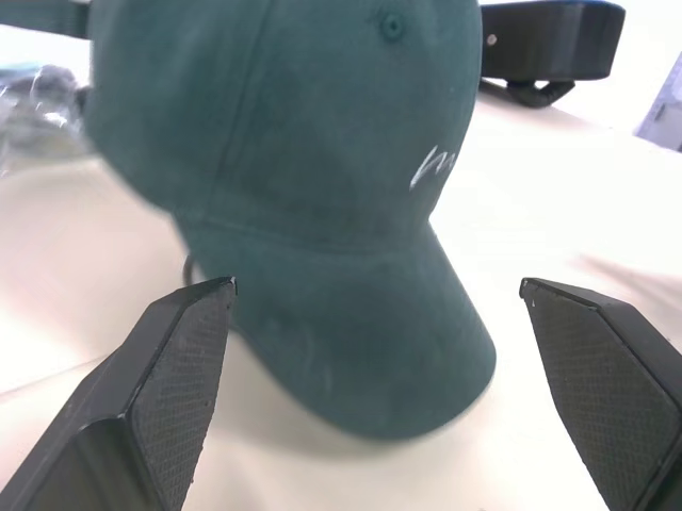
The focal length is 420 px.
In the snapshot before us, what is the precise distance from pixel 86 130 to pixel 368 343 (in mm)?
128

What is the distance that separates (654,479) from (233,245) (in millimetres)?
124

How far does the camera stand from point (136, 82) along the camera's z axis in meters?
0.130

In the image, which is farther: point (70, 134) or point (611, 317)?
point (70, 134)

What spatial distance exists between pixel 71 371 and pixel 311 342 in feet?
0.382

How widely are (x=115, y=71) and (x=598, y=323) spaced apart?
0.150 m

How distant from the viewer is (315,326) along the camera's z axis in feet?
0.503

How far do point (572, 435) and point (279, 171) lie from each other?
10.5 centimetres

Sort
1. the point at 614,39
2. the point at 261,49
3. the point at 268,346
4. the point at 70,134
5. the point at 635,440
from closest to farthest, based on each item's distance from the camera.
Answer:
the point at 635,440 < the point at 261,49 < the point at 268,346 < the point at 70,134 < the point at 614,39

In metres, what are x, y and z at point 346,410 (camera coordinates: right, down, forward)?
(0.003, 0.057, 0.156)

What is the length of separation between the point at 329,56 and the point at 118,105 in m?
0.071

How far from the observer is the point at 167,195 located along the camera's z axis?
0.462 ft

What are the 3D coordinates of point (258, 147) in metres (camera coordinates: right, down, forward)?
(-0.025, -0.034, 0.131)

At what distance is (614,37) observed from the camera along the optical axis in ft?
2.199

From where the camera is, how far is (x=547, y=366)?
0.091 meters

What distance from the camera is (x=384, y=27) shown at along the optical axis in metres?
0.125

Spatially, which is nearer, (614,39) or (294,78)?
(294,78)

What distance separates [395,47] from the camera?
0.419 ft

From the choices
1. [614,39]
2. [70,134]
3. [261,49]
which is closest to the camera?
[261,49]

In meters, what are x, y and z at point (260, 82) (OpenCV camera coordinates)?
(-0.023, -0.051, 0.121)

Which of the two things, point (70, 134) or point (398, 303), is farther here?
point (70, 134)

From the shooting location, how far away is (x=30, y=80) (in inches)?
12.20

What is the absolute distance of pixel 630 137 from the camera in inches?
26.36
